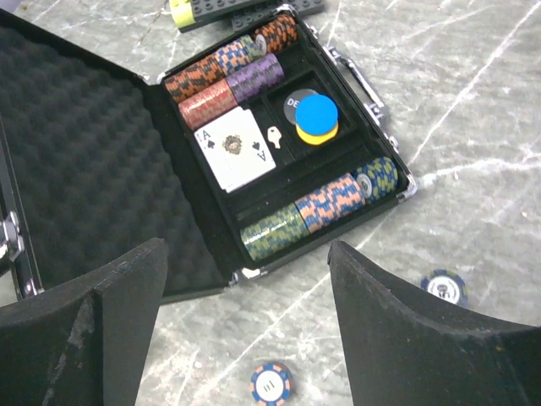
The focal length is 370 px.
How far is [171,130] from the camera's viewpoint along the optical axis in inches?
17.74

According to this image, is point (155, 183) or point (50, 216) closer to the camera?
point (50, 216)

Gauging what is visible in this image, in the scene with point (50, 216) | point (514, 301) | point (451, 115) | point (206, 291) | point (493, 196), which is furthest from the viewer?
point (451, 115)

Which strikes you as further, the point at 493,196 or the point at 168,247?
the point at 493,196

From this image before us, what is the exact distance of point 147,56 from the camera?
0.545m

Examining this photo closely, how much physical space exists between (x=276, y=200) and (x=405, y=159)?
157mm

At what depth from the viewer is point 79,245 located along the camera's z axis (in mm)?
265

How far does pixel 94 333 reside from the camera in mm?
86

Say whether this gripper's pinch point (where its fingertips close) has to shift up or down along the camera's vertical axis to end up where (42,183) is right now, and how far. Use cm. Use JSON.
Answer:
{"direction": "up", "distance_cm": 3.3}

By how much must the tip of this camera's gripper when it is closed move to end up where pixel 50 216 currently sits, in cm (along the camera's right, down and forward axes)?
(-14.8, -0.8, 10.7)

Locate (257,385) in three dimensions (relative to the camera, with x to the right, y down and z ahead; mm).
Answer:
(-14, 184, 370)

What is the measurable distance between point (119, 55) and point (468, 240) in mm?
543

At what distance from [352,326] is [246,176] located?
33.0 centimetres

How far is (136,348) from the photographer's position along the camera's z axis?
114 millimetres

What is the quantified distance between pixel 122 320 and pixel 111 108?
36.1cm

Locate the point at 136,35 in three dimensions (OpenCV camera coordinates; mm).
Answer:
(-209, -260, 561)

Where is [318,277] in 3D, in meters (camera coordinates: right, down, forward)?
(0.053, 0.083, 0.412)

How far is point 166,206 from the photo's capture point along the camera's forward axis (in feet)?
1.251

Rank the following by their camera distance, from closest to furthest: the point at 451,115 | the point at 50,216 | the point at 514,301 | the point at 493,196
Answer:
1. the point at 50,216
2. the point at 514,301
3. the point at 493,196
4. the point at 451,115

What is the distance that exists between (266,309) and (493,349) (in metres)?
0.382

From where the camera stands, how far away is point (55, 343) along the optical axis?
69 mm

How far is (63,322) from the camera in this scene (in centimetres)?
7.3

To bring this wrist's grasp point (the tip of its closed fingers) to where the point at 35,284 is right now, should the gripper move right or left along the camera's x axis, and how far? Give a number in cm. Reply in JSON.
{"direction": "left", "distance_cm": 13.1}

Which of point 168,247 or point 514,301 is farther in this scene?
point 514,301

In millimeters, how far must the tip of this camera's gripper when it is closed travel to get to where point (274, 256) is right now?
247

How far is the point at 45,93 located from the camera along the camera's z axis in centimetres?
33.1

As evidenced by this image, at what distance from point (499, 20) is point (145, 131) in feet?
1.501
